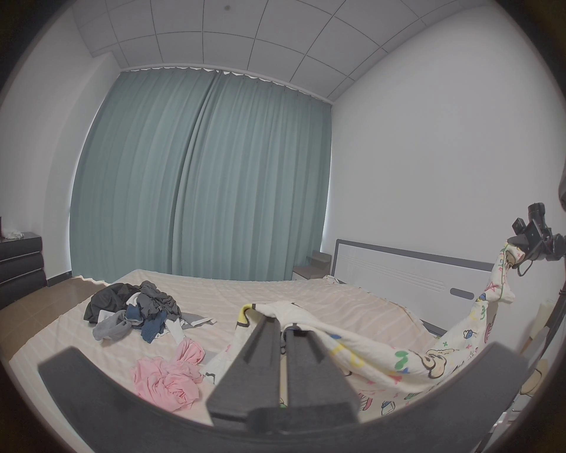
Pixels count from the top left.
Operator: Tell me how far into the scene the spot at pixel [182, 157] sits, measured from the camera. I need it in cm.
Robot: The camera is 132 cm from the spot at pixel [182, 157].
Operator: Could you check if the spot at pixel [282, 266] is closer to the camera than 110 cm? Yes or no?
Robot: no
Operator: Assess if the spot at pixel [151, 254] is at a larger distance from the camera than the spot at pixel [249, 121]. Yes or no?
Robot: no
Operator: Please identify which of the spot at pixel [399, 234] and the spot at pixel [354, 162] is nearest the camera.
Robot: The spot at pixel [399, 234] is closer.
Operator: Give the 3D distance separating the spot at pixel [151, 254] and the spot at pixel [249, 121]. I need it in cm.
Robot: The distance is about 182 cm.
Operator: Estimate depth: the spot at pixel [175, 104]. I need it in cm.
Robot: 124 cm from the camera.
